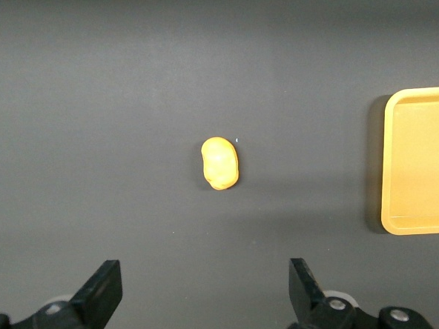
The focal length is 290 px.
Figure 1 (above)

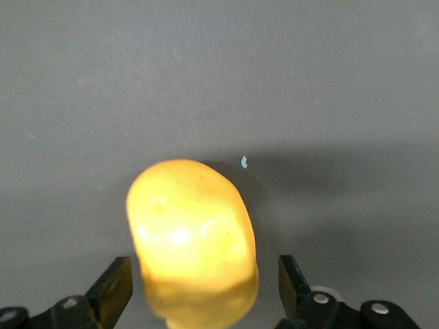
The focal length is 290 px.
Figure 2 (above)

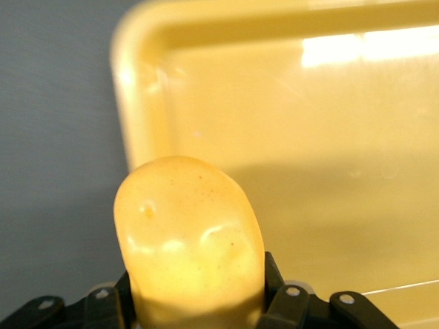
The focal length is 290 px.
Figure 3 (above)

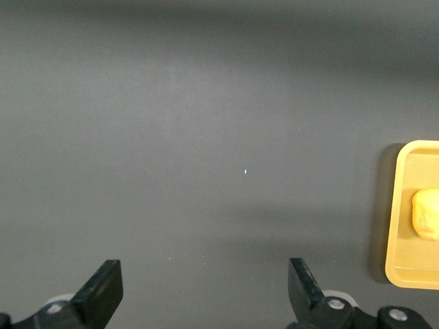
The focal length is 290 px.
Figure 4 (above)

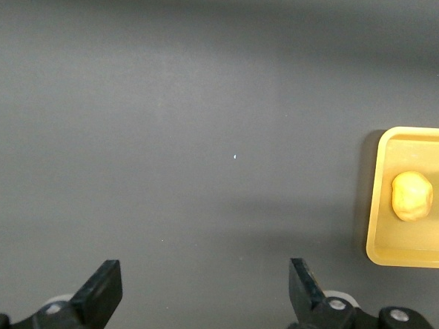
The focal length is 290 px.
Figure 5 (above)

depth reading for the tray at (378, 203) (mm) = 551
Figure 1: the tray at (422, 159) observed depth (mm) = 524
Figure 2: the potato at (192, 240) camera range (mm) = 126
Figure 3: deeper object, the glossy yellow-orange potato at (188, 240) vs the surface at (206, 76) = surface at (206, 76)
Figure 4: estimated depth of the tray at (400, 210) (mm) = 493
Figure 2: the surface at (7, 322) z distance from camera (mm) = 96
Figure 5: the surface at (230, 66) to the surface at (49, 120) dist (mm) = 358
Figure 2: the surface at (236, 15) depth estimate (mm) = 159
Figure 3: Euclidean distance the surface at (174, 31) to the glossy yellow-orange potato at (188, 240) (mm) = 143
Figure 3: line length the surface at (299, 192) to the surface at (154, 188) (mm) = 140
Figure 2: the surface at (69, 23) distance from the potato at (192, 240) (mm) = 137
